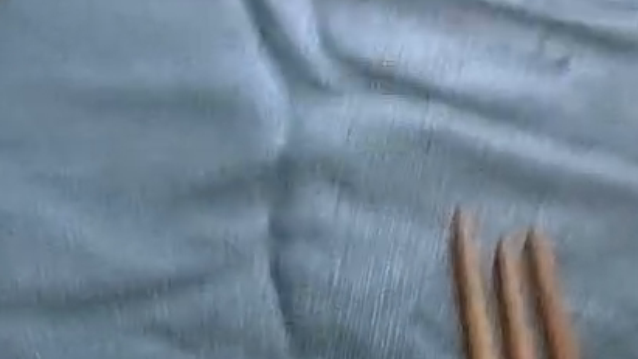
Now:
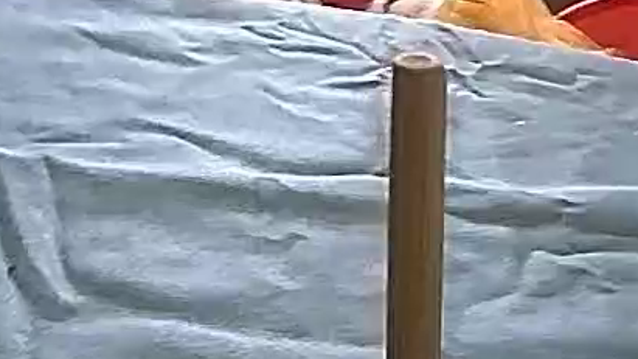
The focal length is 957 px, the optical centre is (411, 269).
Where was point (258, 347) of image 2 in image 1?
[540, 154]
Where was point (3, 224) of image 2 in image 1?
[253, 2]
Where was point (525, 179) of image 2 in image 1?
out of view
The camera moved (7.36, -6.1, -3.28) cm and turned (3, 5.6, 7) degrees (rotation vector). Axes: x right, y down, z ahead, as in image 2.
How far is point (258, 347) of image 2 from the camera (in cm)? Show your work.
In image 1: (540, 154)
Lens distortion: small
With the camera's turn undone = (540, 154) rotated by (-3, -5.6, -7) degrees = (434, 196)
Parallax in x = 434 − 258 = 176 px
Pixels from centre = 434 − 411 = 23 px
Depth = (focal length × move right − pixels from centre × move ahead) / parallax = (957 × 7.36 − 23 × (-3.28)) / 176 = (7043.52 − (-75.44)) / 176 = 7118.96 / 176 = 40.4 cm
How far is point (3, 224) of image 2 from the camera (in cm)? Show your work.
In image 1: (253, 2)
Lens distortion: too large to triangulate
Depth by eye ≈ 41.8 cm
